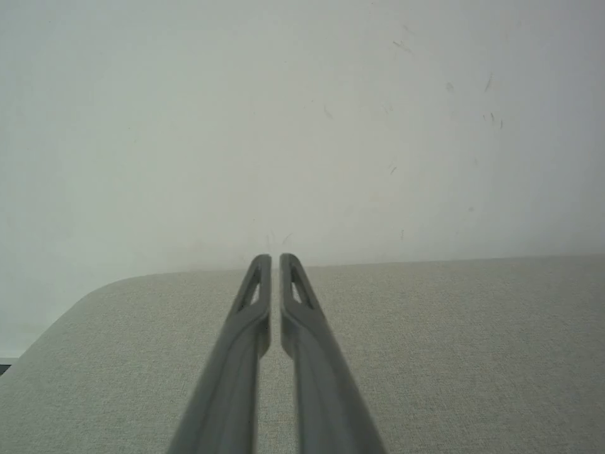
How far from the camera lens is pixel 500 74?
0.492 m

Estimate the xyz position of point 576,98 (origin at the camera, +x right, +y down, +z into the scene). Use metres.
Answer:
(0.462, -0.217, 0.515)

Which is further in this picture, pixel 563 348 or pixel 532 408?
pixel 563 348

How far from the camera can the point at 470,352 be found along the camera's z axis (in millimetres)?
282

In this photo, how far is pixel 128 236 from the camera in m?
0.578

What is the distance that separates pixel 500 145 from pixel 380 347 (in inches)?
17.49

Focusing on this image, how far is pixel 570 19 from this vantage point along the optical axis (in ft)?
1.535

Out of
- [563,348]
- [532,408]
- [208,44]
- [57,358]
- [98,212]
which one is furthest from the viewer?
[98,212]

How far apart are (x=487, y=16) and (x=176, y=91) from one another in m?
0.490

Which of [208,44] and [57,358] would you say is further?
[208,44]

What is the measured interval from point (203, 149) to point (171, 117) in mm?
70

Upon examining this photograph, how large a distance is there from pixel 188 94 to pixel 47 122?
0.246m

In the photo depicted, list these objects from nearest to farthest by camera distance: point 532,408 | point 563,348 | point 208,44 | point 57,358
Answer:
point 532,408, point 563,348, point 57,358, point 208,44

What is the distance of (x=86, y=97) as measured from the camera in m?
0.465

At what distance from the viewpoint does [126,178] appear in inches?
20.68

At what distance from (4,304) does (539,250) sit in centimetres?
113.5

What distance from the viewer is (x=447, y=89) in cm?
49.5

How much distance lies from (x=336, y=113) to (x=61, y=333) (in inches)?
19.69

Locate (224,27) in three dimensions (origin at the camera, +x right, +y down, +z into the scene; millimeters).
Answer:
(-115, -295, 438)

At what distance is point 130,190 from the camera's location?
1.756 ft

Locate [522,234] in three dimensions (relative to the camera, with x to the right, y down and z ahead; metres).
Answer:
(0.432, 0.014, 0.620)

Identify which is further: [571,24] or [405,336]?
[571,24]

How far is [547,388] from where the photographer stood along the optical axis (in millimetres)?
242
